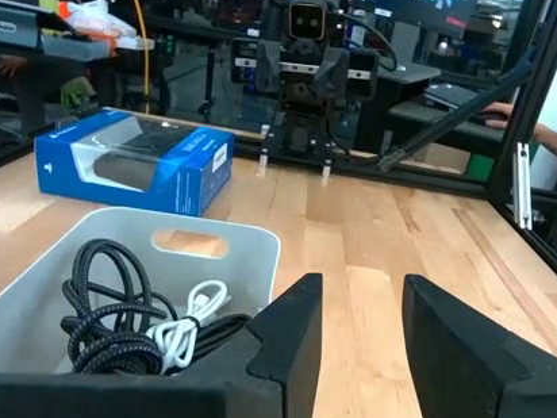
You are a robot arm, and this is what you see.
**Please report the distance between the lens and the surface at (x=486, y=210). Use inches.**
28.0 inches

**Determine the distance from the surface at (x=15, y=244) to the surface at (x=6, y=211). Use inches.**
2.8 inches

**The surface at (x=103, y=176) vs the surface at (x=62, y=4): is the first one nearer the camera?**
yes

